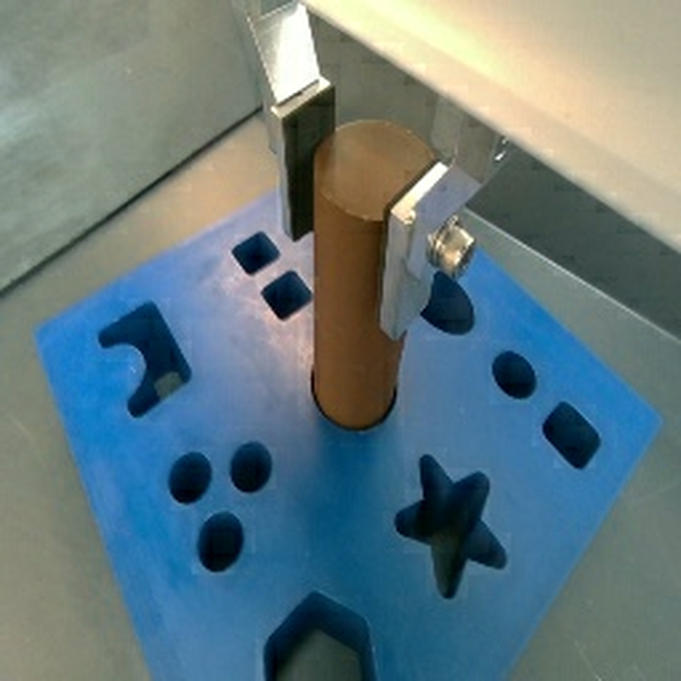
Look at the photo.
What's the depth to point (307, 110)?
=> Depth: 12.7 cm.
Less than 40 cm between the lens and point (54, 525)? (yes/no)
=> yes
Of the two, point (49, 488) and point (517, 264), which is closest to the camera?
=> Pretty sure it's point (49, 488).
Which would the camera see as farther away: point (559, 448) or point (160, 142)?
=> point (160, 142)
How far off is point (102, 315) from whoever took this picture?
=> It's 22.1 cm away.
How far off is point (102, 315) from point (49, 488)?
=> That's roughly 7.9 cm.
